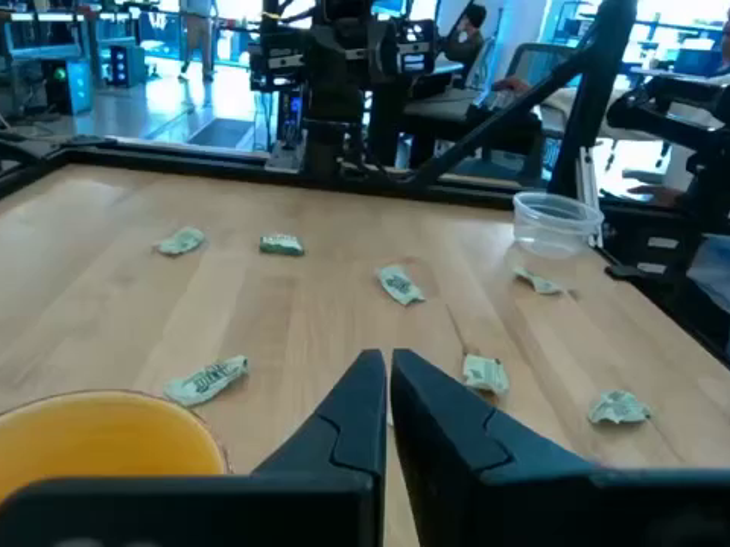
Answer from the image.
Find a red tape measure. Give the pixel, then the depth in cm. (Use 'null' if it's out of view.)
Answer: null
camera to the packets seen at <207, 379> distance pls
(in cm)
(Use 'null' if it's out of view.)
Answer: 32.1
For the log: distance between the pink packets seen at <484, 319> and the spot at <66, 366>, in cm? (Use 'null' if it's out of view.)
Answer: null
If I drew a straight line from the spot at <627, 101> to the spot at <648, 333>, how long would it be, in cm?
Answer: 41.2
Can you tell me which is farther away, the spot at <660, 128> or the spot at <300, 403>?
Answer: spot at <660, 128>
